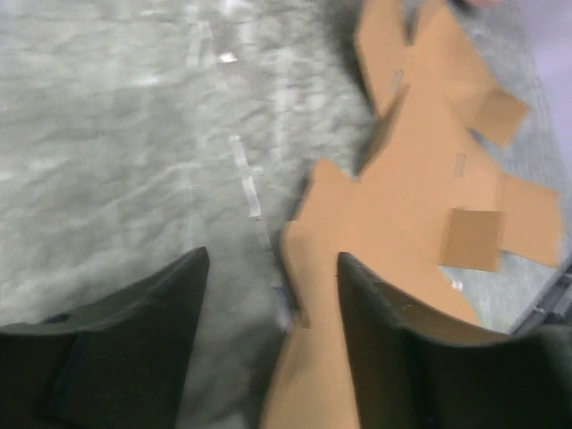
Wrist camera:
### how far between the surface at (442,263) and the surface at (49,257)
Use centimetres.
~26.0 cm

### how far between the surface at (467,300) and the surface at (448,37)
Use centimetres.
~24.2 cm

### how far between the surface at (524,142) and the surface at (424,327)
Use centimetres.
~49.1 cm

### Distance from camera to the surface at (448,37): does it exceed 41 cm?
no

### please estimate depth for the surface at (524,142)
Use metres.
~0.453 m

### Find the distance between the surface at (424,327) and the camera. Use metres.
~0.072 m

